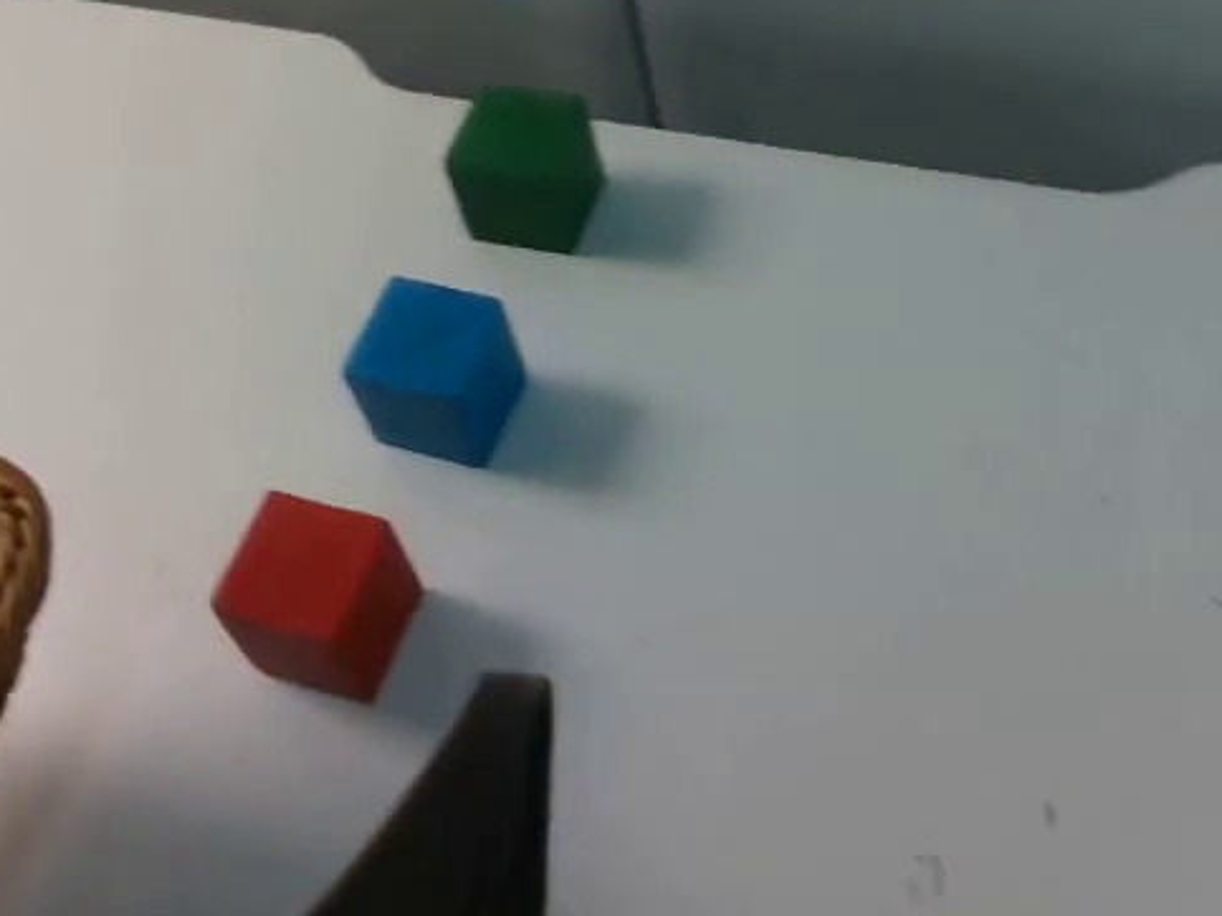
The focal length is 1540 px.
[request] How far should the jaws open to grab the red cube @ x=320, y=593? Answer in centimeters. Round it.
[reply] 7 cm
